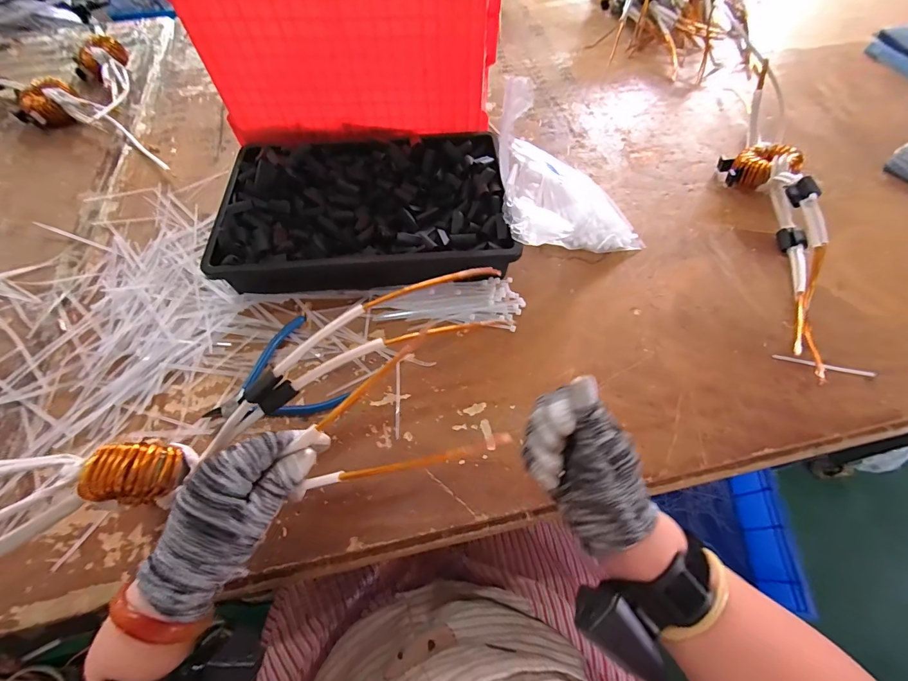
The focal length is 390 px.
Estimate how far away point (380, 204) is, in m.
0.484
